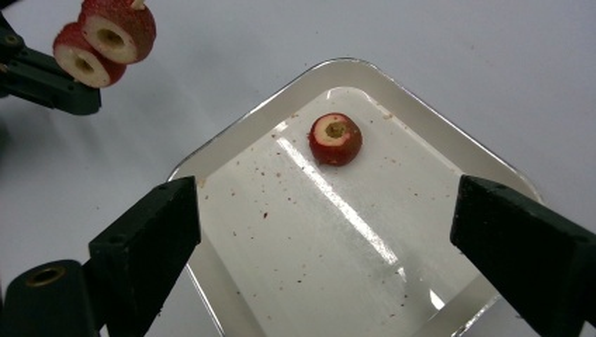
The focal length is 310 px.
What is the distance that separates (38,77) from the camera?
0.529 ft

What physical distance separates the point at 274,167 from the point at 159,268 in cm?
11.7

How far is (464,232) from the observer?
0.090 meters

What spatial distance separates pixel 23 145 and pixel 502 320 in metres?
0.334

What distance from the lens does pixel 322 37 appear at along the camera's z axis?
0.229 m

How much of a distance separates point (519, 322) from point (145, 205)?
15.5 cm

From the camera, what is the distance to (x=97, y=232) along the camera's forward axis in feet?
0.625

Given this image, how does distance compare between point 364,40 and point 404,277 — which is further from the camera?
point 364,40

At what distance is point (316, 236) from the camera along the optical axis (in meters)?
0.160

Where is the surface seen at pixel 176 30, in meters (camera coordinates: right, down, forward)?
(-0.107, -0.122, 0.268)

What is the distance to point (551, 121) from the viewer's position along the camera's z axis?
0.544ft

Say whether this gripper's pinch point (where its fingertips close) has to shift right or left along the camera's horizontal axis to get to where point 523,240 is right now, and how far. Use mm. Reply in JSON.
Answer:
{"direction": "right", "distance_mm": 43}

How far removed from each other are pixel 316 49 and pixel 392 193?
0.403ft

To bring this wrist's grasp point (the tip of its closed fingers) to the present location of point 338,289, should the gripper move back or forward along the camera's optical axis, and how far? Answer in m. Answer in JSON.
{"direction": "forward", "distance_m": 0.034}

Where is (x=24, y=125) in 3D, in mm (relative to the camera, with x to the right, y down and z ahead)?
(-225, -35, 250)

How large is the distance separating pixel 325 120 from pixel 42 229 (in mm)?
197

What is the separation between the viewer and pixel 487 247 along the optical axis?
3.20 inches

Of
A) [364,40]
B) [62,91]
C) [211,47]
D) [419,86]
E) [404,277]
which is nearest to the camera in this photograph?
[404,277]

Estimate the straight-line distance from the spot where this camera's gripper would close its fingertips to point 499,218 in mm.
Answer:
56

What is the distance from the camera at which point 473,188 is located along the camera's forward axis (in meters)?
0.086

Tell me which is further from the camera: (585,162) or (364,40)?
(364,40)

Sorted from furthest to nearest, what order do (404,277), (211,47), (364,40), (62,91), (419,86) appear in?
(211,47)
(364,40)
(419,86)
(62,91)
(404,277)

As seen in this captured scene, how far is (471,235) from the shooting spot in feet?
0.287

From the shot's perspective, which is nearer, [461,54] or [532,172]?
[532,172]

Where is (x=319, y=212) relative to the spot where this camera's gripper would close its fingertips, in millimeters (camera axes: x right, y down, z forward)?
(3, 18, 53)

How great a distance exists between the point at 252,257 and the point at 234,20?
200mm

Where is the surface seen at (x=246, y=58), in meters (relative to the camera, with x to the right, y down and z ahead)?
(-0.039, -0.085, 0.235)
